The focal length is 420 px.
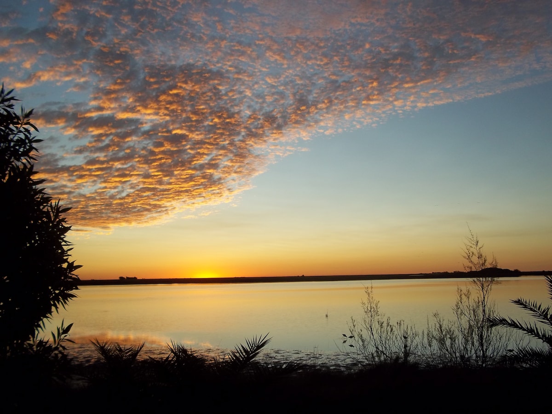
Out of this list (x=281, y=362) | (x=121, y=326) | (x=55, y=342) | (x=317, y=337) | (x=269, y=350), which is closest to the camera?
(x=55, y=342)

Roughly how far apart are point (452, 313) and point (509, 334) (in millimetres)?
9569

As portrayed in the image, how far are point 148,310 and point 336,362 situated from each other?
33.5 metres

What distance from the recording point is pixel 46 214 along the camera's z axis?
8.38m

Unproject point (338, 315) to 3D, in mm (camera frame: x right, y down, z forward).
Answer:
(5368, 9369, 36312)

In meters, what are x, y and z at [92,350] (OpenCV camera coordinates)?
(-9.84, 7.67, 22.58)

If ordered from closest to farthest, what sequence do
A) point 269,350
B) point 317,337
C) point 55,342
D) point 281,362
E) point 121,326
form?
point 55,342
point 281,362
point 269,350
point 317,337
point 121,326

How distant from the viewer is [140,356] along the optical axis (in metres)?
19.5

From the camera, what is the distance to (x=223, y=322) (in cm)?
3453

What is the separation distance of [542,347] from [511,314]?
470 inches

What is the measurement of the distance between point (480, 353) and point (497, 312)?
45.2 ft

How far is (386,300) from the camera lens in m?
49.4

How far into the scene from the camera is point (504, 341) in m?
19.4

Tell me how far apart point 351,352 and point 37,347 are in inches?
646

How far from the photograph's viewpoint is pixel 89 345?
79.4 ft

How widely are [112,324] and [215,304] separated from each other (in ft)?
68.6

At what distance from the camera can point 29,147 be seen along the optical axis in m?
8.45

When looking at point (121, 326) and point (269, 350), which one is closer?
point (269, 350)

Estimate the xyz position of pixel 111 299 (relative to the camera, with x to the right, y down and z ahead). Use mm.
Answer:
(-26764, 15010, 68625)

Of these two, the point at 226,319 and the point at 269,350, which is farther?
the point at 226,319

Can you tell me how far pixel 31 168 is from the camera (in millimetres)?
8219

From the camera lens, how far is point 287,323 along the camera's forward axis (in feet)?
107

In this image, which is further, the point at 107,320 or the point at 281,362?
the point at 107,320
